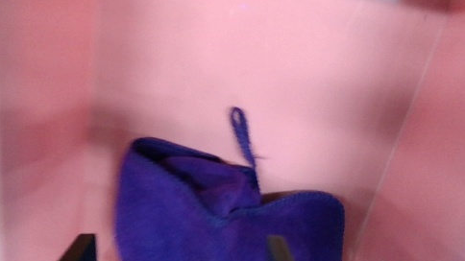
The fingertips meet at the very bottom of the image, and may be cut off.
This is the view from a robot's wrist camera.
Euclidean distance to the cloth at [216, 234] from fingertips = 84 millimetres.
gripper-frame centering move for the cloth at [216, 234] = 17 millimetres right, 28 millimetres down.
